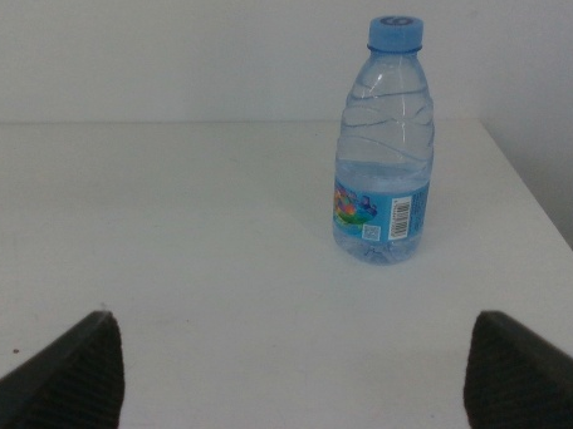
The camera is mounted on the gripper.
<question>From the wrist camera view, how far is the bottle from the fingertips? Reply in plain English.</question>
<answer>From the end effector fingertips to the bottle it is 25.8cm.</answer>
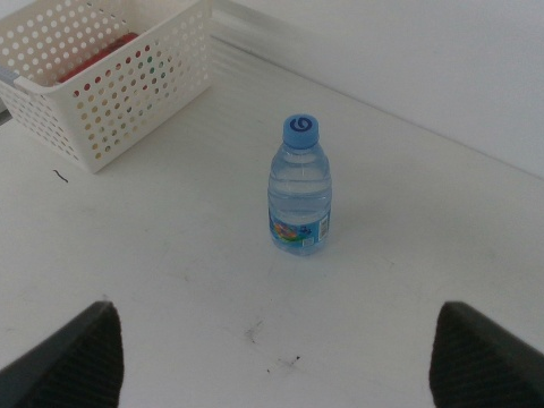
<question>From the wrist camera view, how far is the bottle from the fingertips? Reply in plain English.</question>
<answer>From the end effector fingertips to the bottle it is 35.6cm.</answer>
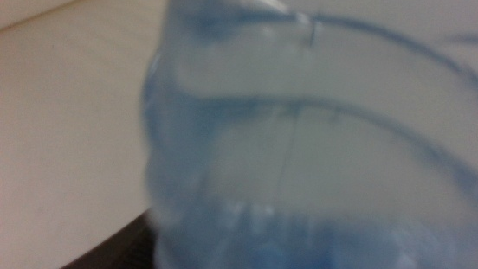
<question>From the wrist camera view, how far is the bottle from the fingertips? Reply in plain English.</question>
<answer>From the end effector fingertips to the bottle it is 9.6cm.</answer>
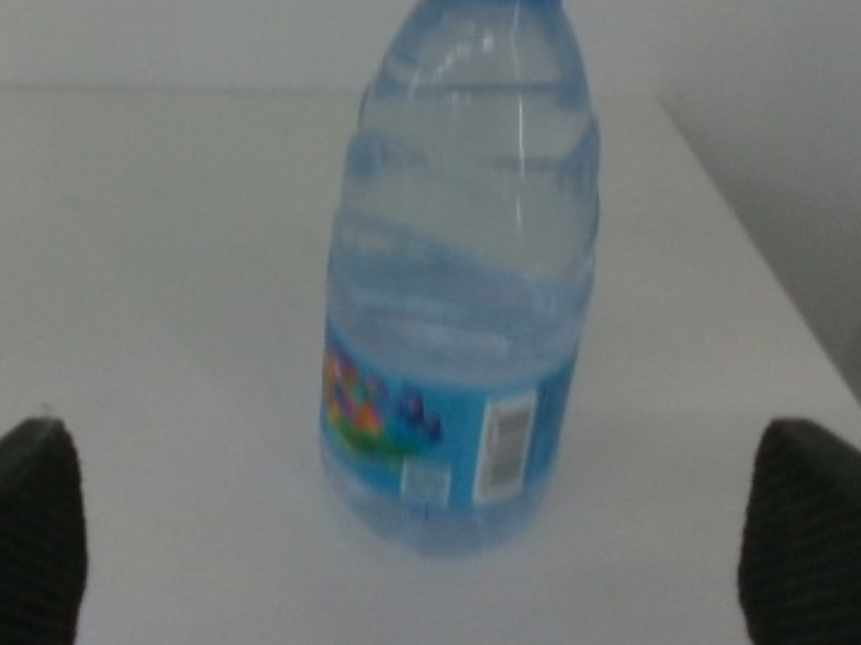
<question>From the wrist camera view, how far is the bottle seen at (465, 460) from the fingertips? Reply in plain English.</question>
<answer>From the end effector fingertips to the bottle it is 14.7cm.</answer>
